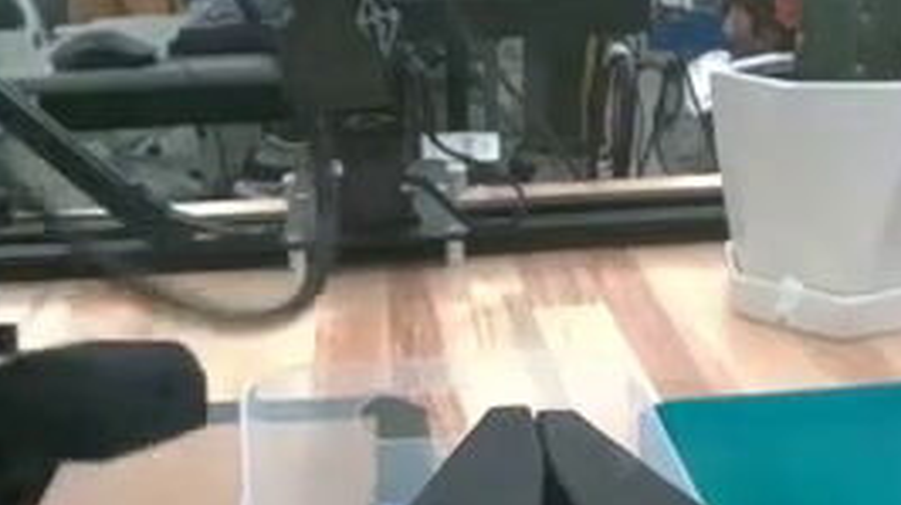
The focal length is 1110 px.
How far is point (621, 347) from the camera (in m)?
0.612
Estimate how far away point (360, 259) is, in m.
0.770
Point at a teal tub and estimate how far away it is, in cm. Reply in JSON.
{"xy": [885, 479], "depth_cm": 40.6}
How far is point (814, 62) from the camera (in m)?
0.613
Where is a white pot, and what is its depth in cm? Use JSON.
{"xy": [841, 150], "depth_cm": 58.8}
